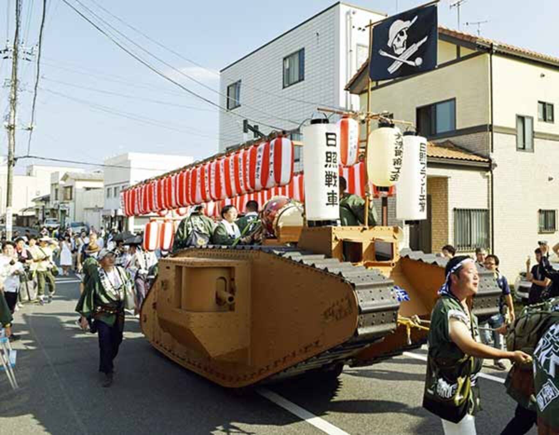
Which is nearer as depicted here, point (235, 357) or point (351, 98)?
point (235, 357)

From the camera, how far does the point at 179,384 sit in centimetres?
580

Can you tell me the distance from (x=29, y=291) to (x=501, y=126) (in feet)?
42.9

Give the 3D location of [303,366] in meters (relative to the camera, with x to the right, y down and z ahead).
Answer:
(0.21, 1.34, 4.42)

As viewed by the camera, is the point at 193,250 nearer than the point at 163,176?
Yes

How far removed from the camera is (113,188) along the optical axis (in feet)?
131

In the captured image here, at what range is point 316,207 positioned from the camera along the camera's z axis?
16.2ft

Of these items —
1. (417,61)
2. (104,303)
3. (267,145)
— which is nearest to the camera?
(104,303)

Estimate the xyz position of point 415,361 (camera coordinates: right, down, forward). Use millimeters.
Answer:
(1888, 1998, 6871)

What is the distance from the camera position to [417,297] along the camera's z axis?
5238 millimetres

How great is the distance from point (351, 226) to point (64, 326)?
6.89m

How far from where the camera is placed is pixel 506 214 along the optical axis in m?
14.5

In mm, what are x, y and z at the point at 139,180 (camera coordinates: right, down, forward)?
(-10526, -2829, 37281)

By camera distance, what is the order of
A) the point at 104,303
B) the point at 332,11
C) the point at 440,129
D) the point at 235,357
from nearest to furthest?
the point at 235,357, the point at 104,303, the point at 440,129, the point at 332,11

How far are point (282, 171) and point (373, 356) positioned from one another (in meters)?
4.95

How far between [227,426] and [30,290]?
8.43 m

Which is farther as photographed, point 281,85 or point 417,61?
point 281,85

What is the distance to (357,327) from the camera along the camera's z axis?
3.70 meters

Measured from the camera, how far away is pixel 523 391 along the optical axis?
3.30 m

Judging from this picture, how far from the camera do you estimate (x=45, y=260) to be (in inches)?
523

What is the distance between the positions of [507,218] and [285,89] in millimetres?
11431

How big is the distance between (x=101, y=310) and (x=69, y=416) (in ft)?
4.78

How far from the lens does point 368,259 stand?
16.4ft
